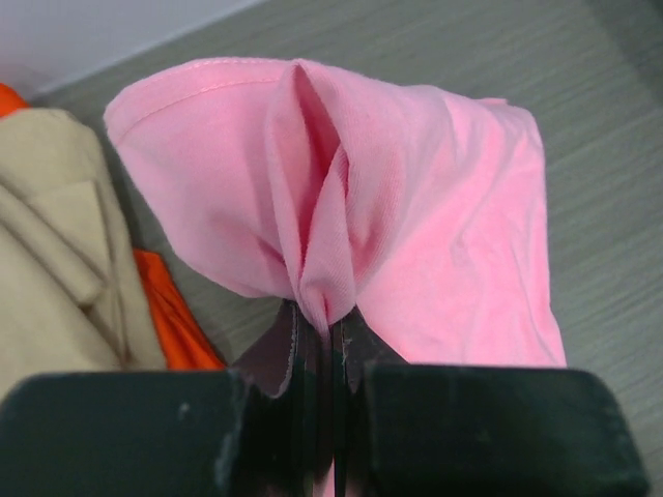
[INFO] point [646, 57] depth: 11.1 in
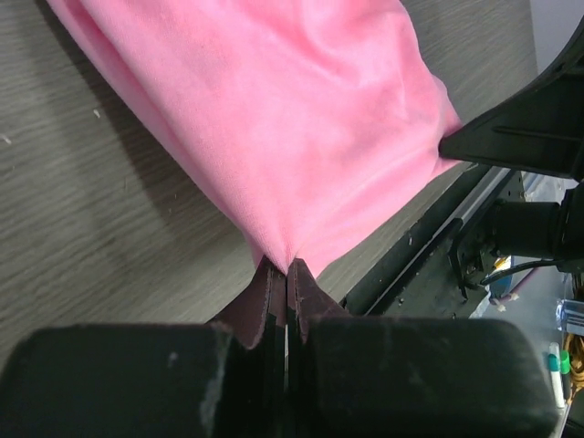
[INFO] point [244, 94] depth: 6.8 in
